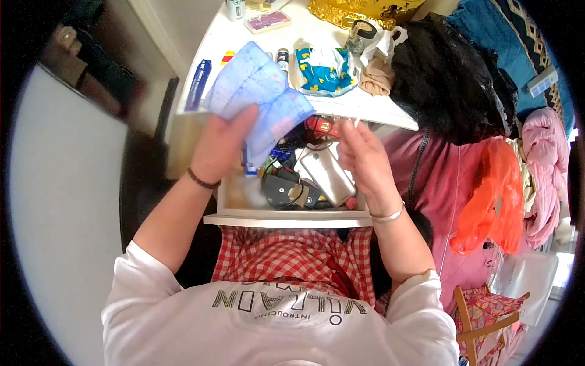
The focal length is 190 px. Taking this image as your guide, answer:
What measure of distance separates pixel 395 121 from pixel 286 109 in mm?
224

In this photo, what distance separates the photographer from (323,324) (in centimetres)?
19.5

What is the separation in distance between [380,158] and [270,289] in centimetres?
24.3

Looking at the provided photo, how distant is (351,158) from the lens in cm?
27.3

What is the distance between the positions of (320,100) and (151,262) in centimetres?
36.8

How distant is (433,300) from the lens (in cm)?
18.6

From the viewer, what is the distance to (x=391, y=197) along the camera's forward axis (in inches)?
9.98

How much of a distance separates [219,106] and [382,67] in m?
0.316

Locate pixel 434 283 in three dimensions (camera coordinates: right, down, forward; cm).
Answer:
(23.7, 17.1, 22.5)

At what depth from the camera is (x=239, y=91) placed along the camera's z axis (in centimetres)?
20.3

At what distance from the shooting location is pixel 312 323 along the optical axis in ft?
0.640

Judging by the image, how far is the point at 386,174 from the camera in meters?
0.244

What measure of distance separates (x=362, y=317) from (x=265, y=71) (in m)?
0.346

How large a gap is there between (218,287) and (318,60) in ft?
1.257

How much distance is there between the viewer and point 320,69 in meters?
0.259

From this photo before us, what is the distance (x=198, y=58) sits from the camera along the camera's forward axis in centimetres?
26.3

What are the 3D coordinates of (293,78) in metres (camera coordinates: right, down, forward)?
(-0.005, -0.174, 0.275)

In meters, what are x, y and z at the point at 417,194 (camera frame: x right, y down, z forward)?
(0.300, 0.025, 0.399)
